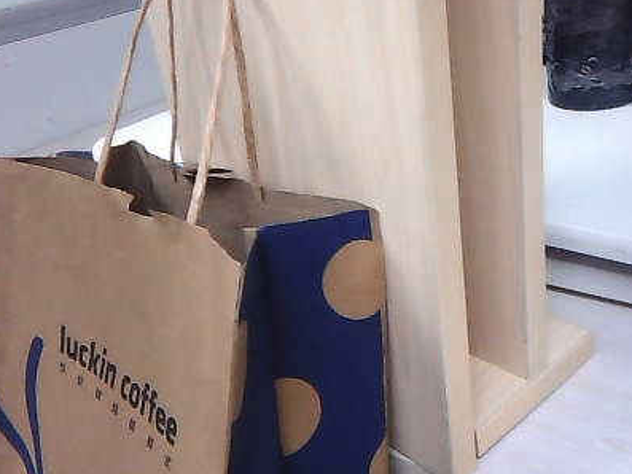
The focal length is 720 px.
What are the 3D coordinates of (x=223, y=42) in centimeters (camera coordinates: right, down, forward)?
(-4.0, -8.5, 32.2)

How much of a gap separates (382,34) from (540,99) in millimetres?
80

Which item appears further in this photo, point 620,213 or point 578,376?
point 620,213

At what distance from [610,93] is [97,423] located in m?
0.46

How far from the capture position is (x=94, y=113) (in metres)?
0.97

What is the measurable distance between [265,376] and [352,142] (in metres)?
0.10

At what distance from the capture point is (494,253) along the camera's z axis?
0.33m

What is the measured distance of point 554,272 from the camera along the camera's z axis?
0.44 meters

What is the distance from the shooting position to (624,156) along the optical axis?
0.49 m

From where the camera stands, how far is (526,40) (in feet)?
0.92

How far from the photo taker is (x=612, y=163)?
18.92 inches

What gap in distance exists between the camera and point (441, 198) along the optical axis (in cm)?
27.4

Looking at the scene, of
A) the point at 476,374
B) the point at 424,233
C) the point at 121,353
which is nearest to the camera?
the point at 424,233

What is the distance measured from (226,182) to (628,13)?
36.8 centimetres

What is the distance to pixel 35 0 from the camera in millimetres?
900

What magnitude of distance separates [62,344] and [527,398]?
22.6 centimetres

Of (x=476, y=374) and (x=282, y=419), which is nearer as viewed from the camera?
(x=282, y=419)

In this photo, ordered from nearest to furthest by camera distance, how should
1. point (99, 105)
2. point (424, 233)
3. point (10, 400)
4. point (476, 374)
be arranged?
point (424, 233), point (476, 374), point (10, 400), point (99, 105)

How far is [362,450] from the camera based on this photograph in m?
0.31

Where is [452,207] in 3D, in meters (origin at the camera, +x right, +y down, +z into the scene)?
(0.053, -0.012, 0.279)

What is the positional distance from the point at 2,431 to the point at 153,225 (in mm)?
194

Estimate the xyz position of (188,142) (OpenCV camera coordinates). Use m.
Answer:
(-0.068, -0.051, 0.400)

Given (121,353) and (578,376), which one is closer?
(121,353)
